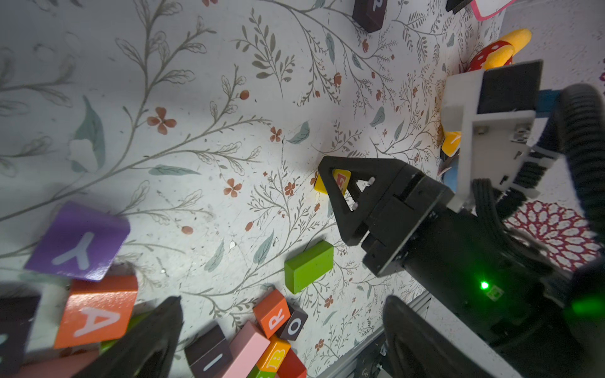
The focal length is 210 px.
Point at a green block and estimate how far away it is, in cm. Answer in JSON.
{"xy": [312, 264], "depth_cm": 22.0}
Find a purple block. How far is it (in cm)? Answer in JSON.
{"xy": [76, 249], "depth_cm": 10.4}
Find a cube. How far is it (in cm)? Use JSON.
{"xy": [206, 352], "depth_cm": 16.4}
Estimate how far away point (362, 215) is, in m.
0.160
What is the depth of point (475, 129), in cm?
13.9
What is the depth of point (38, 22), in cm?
9.1
